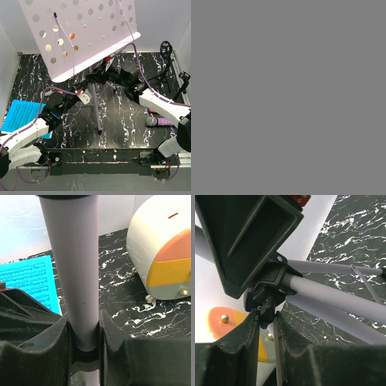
the leg hub at pixel [267, 284] fingertip range ... 1.3 inches
